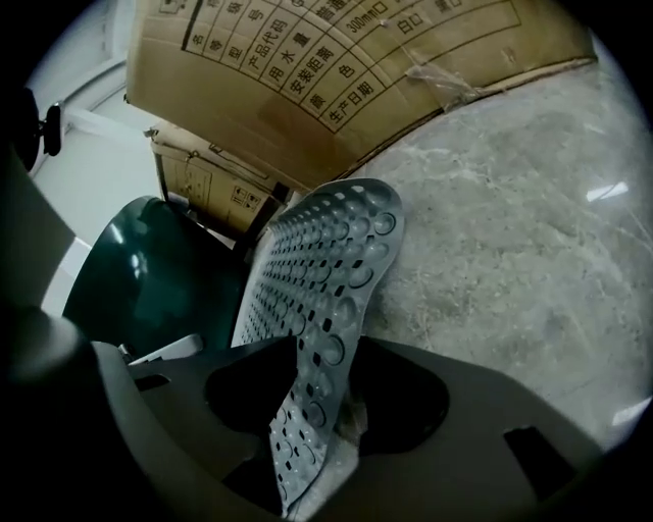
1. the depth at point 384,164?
16.9 centimetres
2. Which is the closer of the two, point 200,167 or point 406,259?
point 406,259
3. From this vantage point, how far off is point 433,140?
12.1 centimetres
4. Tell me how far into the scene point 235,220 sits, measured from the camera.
60.2 centimetres
